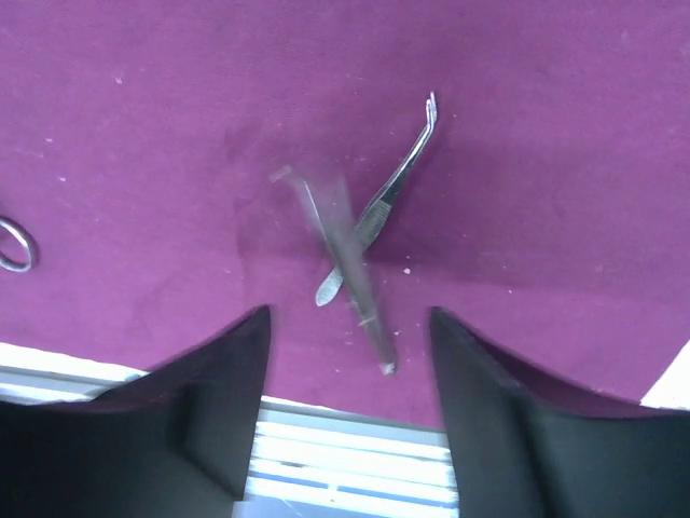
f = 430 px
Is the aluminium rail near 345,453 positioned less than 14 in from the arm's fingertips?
Yes
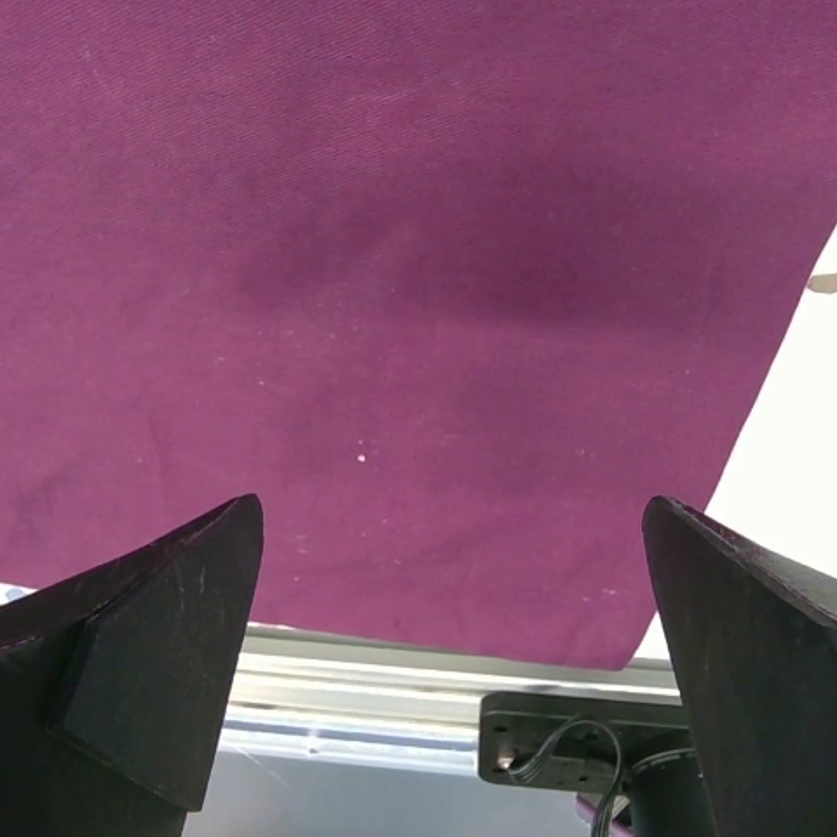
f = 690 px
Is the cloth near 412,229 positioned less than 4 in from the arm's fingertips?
Yes
